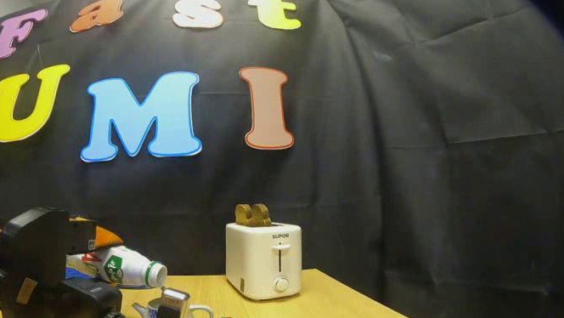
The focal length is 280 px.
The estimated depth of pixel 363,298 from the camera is 44.1cm.
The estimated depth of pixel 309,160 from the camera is 80.5cm.
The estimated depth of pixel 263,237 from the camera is 47.2cm.
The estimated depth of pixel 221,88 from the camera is 79.0cm.
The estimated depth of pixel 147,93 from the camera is 72.1cm.
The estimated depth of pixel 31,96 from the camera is 59.1cm.
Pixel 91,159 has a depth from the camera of 61.4cm.
